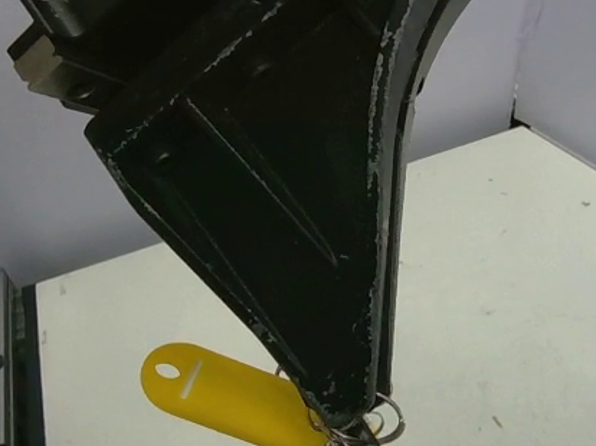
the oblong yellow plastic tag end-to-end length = 4.2 centimeters
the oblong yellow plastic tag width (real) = 1.6 centimeters
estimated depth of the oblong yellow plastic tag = 12.8 centimeters
